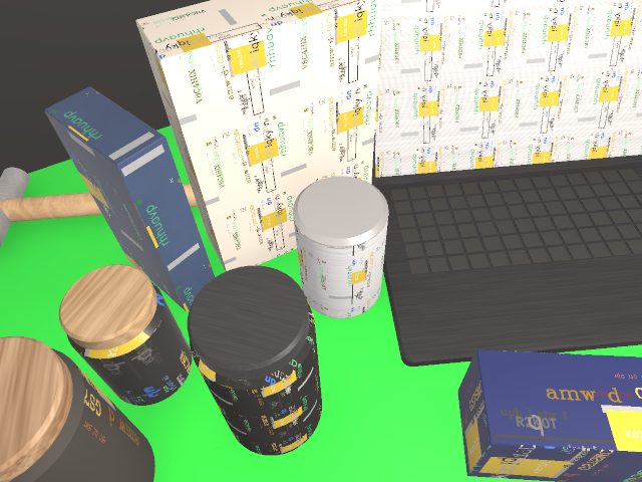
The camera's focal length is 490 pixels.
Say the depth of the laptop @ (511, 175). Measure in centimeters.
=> around 52.9 cm
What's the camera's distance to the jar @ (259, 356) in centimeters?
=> around 25.7 cm
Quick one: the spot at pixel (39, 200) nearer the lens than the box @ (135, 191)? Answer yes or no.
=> no
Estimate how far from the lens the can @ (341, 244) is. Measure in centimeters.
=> around 35.4 cm
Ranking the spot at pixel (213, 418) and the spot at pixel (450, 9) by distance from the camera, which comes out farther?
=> the spot at pixel (450, 9)
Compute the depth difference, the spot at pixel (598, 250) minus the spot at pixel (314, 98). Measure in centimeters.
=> around 8.8 cm
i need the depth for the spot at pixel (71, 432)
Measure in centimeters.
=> around 24.9 cm
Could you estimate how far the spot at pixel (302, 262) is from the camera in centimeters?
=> around 39.9 cm
